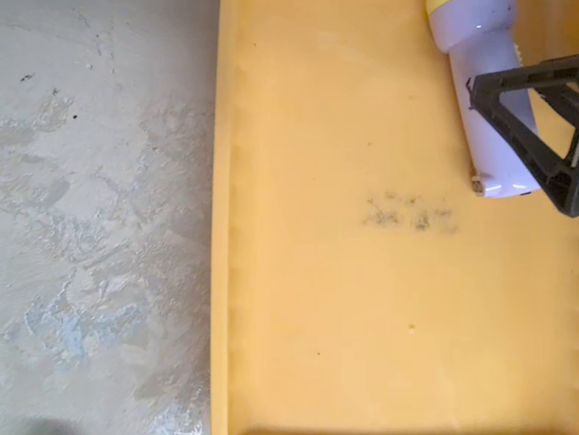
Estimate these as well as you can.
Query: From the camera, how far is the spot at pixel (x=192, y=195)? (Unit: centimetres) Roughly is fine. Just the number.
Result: 29
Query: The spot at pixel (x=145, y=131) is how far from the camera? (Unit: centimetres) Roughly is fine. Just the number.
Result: 29
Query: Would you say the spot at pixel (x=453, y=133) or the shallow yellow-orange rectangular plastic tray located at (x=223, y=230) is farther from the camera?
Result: spot at pixel (x=453, y=133)
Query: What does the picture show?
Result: A yellow-orange plastic tray with dark smudges sits on a mottled grey surface, with a lavender and yellow plastic object and a black gripper finger at the upper right.
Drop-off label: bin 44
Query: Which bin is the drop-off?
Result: Bin 44
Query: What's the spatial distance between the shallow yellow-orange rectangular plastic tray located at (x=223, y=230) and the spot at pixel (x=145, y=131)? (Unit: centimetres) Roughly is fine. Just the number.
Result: 10
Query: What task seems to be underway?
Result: The gripper seems to be picking up or placing a lavender plastic object in the tray.
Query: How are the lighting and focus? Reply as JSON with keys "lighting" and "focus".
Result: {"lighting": "bright", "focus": "slightly soft"}
